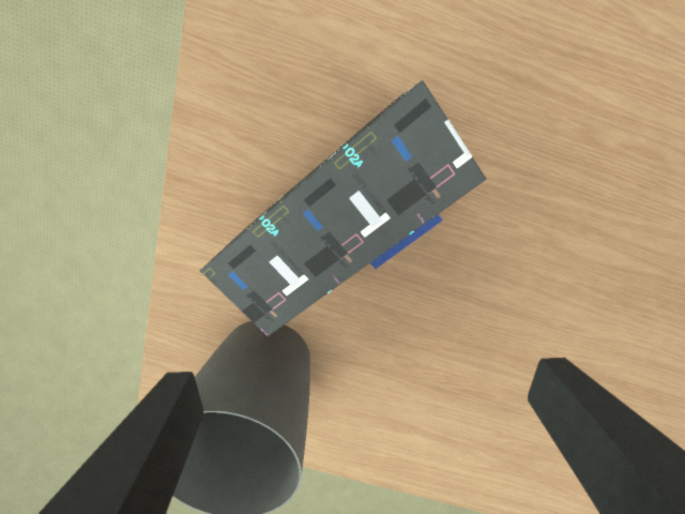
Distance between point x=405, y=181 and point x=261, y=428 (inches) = 10
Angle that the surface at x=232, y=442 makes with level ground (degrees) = 86
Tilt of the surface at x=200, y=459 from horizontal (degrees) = 88
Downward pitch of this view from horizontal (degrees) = 68
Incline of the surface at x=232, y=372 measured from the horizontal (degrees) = 87
